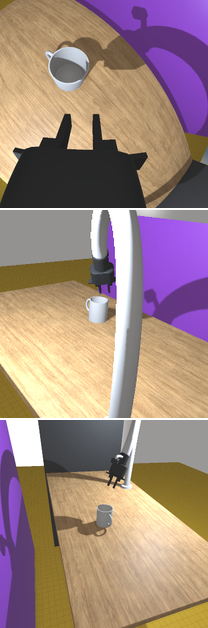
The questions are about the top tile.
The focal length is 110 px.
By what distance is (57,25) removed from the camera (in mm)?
286

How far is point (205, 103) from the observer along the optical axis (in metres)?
0.468

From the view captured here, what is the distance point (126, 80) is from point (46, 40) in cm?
30.3

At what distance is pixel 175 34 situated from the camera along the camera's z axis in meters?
0.369

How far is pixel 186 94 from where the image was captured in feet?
1.901

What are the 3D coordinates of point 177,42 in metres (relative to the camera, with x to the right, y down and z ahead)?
(0.380, -0.307, 0.392)

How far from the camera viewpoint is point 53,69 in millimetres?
245

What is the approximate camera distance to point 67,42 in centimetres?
29.8

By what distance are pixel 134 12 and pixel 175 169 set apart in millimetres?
907

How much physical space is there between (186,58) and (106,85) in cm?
47.5

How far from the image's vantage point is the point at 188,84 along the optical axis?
517mm

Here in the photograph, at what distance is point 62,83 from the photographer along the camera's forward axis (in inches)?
7.86

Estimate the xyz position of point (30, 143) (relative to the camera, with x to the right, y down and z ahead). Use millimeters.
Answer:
(-221, 122, 255)

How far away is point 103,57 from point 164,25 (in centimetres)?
38.7

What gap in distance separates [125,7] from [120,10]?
0.042m

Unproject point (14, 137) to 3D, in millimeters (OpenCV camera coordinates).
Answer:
(-274, 106, 238)

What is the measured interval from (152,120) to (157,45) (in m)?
0.428

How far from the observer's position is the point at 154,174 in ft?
1.332
